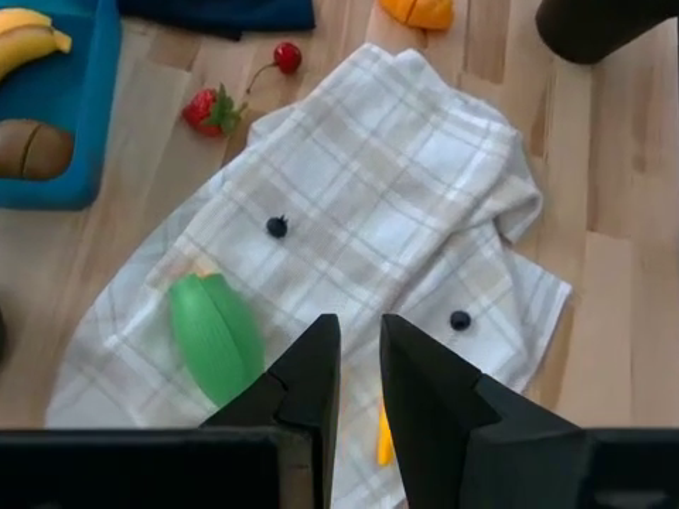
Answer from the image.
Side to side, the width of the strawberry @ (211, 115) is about 0.035 meters.
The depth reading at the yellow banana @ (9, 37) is 0.315 meters.
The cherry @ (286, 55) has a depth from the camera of 0.371 meters.
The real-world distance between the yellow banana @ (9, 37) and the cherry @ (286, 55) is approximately 0.197 meters.
